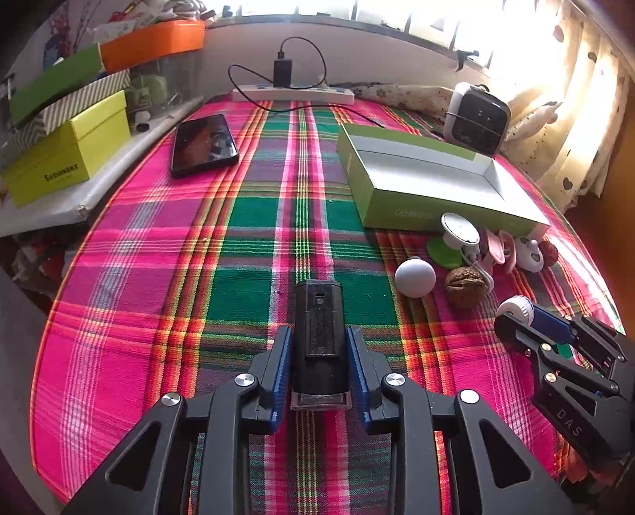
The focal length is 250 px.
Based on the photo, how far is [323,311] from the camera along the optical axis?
0.118 metres

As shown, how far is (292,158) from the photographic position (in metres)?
0.250

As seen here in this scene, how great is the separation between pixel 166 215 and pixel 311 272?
135 mm

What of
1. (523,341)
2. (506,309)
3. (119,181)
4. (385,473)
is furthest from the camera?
(119,181)

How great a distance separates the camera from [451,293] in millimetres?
142

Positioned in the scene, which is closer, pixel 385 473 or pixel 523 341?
pixel 385 473

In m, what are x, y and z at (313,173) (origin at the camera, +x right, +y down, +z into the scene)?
(-0.004, -0.082, 0.232)

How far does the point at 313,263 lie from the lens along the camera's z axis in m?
0.160

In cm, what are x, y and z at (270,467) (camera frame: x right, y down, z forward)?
(-2.2, 9.5, 8.0)

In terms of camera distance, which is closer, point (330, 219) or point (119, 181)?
point (330, 219)

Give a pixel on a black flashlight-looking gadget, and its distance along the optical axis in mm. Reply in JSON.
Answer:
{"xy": [319, 329], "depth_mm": 113}

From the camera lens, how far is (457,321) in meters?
0.141

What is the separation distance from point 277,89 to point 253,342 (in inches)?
19.29

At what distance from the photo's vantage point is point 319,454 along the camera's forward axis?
0.285 ft

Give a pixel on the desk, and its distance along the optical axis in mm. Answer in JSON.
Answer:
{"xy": [159, 278], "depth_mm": 139}

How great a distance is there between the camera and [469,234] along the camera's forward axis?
153mm

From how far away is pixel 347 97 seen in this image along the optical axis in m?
0.436

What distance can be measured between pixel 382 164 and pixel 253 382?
10.09 inches

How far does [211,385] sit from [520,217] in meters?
0.286
